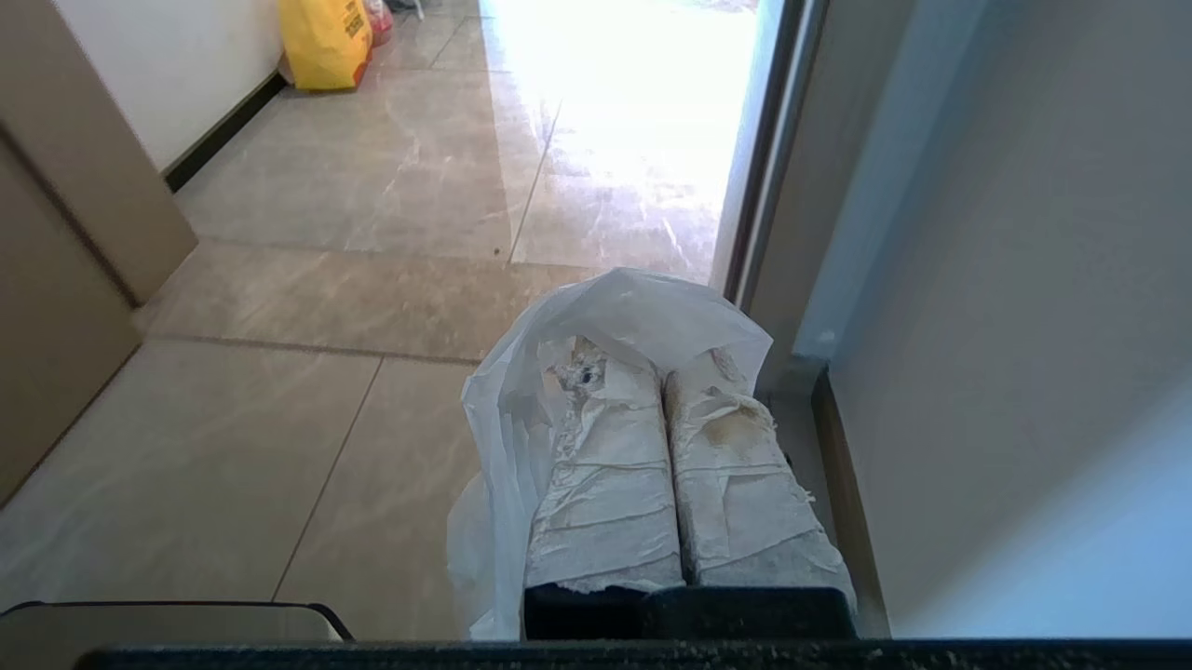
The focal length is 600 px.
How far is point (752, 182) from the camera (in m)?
0.767
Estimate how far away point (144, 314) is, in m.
1.054
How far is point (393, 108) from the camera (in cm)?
157.3
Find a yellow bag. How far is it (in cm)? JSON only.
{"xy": [326, 42], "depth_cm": 152.8}
